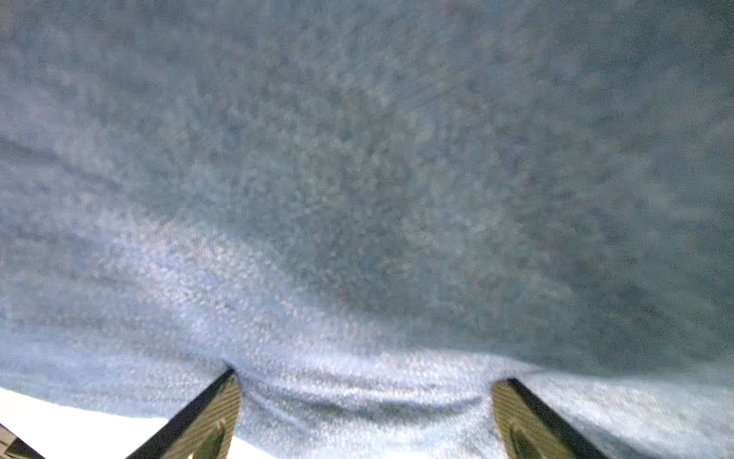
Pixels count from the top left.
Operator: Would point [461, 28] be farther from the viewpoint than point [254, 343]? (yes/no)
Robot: no
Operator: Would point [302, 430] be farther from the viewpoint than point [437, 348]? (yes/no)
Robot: yes
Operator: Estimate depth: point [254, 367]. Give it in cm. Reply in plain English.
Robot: It's 9.1 centimeters away.
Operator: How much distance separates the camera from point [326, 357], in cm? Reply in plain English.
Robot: It's 8.6 centimeters away.
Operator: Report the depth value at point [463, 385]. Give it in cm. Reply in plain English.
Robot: Close to 8.7 centimeters.
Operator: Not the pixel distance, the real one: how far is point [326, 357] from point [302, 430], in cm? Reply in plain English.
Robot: roughly 4.0 centimeters
